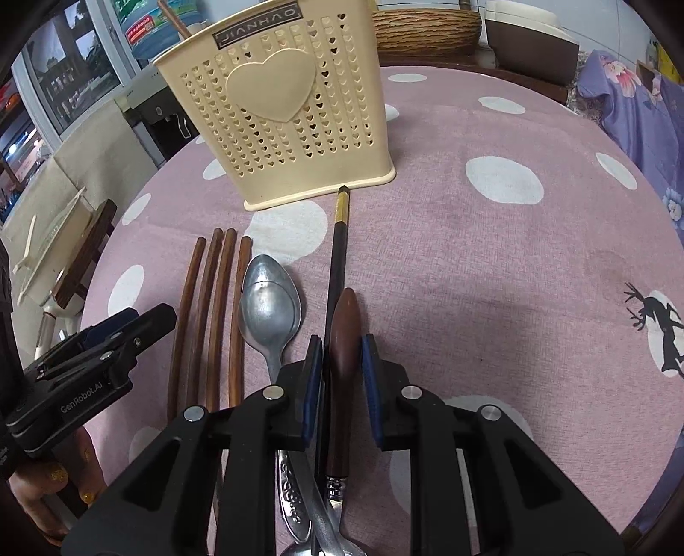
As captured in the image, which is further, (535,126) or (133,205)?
(133,205)

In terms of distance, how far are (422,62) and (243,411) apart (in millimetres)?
679

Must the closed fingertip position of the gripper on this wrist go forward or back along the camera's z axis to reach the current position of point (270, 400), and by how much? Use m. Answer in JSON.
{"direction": "back", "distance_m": 0.061}

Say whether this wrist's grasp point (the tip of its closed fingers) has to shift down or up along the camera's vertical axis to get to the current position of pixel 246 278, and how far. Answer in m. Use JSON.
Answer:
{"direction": "up", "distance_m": 0.035}

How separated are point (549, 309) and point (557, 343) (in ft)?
0.068

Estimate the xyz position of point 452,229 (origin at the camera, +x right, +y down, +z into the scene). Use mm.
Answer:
(70, -30, 157)

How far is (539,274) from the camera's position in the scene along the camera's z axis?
125mm

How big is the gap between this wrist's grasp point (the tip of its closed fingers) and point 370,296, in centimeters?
3.3

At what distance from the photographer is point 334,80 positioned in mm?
127

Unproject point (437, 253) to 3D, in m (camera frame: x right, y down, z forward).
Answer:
(0.057, -0.014, 0.150)

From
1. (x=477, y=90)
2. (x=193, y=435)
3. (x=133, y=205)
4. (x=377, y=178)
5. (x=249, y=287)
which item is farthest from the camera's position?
(x=133, y=205)

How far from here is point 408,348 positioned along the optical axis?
12.3 cm

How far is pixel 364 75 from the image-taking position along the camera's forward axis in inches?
4.89

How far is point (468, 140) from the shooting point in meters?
0.211

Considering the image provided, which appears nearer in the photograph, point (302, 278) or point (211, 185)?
point (302, 278)

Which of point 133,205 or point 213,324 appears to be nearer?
point 213,324

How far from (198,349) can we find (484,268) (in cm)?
18.4

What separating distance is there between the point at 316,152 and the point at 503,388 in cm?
18.6

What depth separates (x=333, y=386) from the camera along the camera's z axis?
109 mm

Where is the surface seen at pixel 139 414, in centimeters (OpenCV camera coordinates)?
(-14.9, 10.1, 12.9)

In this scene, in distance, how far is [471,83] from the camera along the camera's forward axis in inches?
12.26

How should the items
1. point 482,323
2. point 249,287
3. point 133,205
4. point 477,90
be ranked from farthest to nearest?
point 133,205, point 477,90, point 249,287, point 482,323

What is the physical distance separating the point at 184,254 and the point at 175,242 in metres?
0.030

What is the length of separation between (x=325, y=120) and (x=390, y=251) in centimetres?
9.8

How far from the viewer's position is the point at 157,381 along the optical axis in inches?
5.60

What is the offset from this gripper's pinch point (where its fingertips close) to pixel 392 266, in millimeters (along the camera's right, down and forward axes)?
(28, -42, 23)

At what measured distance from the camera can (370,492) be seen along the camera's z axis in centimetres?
8.8
